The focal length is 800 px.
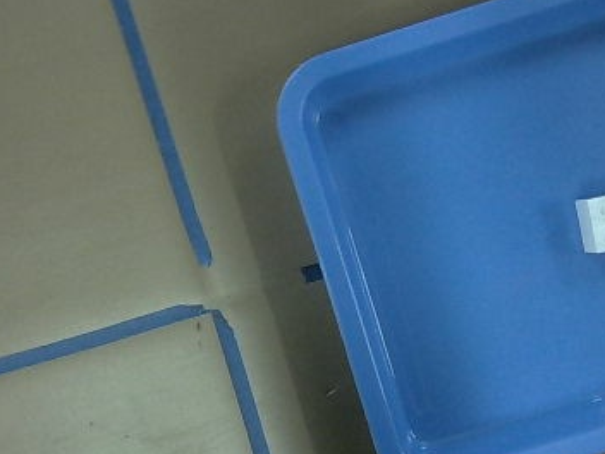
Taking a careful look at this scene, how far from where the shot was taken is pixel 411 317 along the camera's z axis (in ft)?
1.608

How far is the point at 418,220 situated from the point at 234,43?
6.10 inches

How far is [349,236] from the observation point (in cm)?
48.6

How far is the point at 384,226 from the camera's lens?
1.603 ft

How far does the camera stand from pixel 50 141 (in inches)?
18.99

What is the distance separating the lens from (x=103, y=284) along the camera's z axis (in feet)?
1.589

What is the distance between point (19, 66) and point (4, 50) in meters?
0.013

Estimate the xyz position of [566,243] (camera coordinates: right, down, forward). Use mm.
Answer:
(160, 10, 493)

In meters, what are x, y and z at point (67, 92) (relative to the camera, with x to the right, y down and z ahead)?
(-0.143, -0.082, 0.482)

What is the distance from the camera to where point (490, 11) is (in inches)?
18.00

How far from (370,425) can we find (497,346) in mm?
96

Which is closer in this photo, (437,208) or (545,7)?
(545,7)

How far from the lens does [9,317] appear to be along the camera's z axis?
482 millimetres

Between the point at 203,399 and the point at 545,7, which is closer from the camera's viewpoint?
the point at 545,7

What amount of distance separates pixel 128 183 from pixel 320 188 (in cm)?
12.1

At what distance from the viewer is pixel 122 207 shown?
1.589ft

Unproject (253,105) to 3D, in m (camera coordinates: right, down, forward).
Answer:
(-0.030, -0.074, 0.487)

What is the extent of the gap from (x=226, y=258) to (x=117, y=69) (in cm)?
13.2

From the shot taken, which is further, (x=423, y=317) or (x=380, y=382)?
(x=423, y=317)

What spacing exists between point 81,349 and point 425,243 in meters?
0.221

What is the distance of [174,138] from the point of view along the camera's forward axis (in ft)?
1.592
